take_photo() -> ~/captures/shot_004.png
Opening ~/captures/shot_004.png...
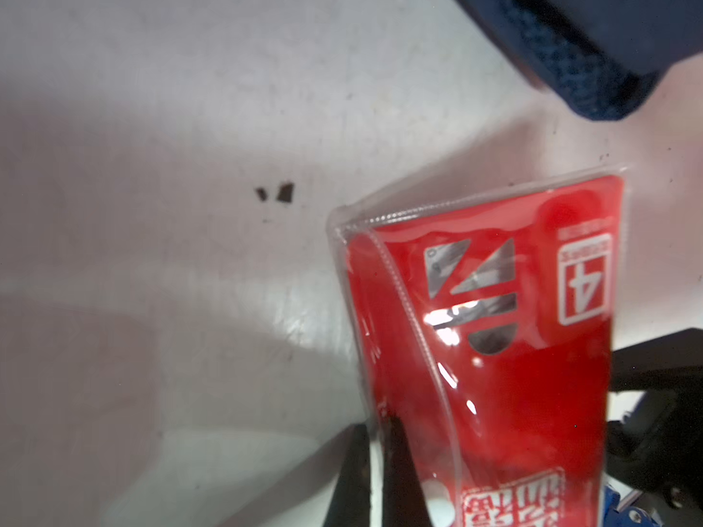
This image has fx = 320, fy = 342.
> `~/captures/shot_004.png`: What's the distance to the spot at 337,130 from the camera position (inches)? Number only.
3
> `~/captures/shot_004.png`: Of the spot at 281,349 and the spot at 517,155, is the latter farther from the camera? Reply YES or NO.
YES
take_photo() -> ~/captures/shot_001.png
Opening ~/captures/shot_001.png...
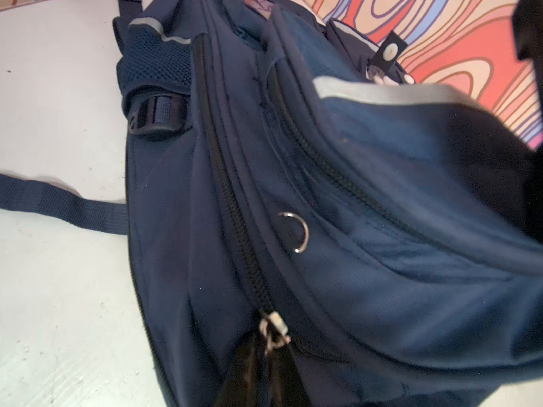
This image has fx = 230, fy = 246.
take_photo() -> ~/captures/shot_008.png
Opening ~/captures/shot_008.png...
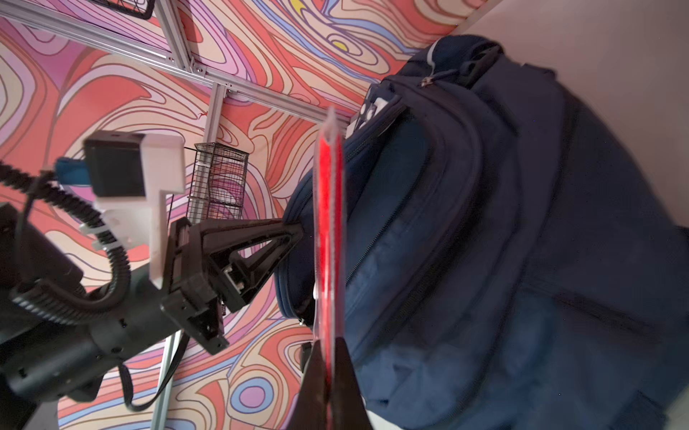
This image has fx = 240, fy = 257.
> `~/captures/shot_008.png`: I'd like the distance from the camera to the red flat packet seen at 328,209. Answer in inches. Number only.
3
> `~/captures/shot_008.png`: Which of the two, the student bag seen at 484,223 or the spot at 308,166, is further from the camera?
spot at 308,166
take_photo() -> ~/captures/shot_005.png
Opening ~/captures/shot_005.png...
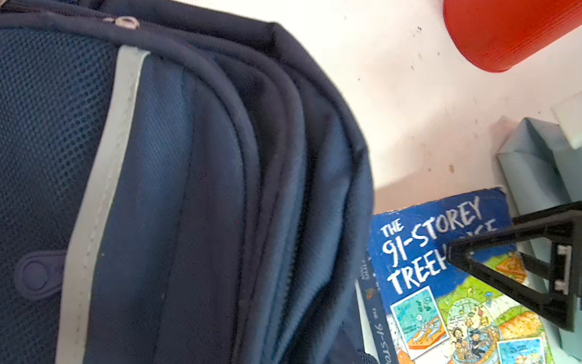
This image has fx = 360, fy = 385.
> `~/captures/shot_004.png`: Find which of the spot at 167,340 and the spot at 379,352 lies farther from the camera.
spot at 379,352
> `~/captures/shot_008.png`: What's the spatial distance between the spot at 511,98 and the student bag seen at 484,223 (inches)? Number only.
4
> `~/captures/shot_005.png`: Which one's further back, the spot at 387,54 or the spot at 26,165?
spot at 387,54
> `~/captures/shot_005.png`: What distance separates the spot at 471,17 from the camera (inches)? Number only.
16
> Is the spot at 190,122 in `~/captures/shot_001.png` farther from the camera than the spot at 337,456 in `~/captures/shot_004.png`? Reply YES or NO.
YES
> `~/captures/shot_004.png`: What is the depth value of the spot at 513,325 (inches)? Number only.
3
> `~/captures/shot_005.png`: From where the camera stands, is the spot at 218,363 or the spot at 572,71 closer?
spot at 218,363
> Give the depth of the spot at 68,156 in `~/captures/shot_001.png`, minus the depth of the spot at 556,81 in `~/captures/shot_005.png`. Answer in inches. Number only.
-11
